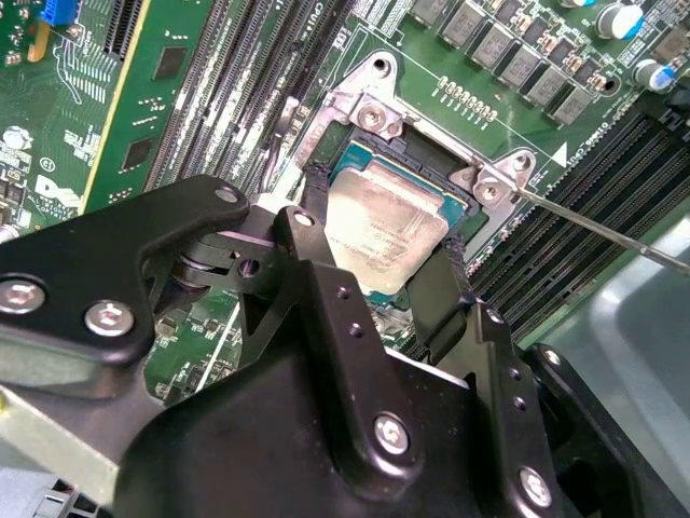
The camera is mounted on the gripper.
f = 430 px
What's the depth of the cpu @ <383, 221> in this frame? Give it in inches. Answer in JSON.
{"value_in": 5.7}
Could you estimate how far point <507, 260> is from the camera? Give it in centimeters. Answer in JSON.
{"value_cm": 16.0}
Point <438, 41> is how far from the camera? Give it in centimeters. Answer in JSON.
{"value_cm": 12.3}
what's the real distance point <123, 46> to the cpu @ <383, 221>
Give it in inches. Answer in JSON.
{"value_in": 3.6}
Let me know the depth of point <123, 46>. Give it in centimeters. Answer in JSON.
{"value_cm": 11.8}
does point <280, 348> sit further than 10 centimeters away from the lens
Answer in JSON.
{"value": false}
